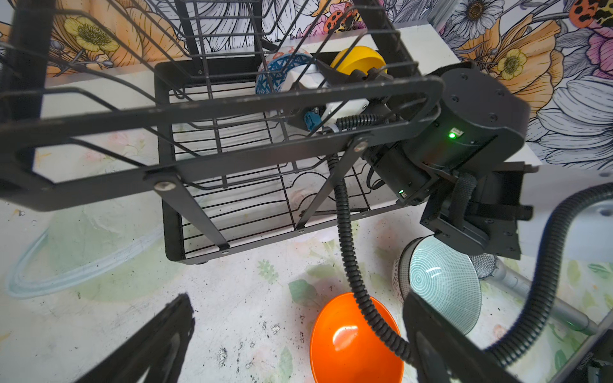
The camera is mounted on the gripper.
Query: Quick check: fingertips to the orange bowl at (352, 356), along the approach axis, how far (inches)? A rough figure will do. Return JSON.
Result: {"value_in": 4}
Query: Does the end effector need a leftward or rightward shift to align with the orange bowl? Return JSON.
Result: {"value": "right"}
Query: The dish rack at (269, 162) on the left side of the tool? Return JSON.
Result: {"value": true}
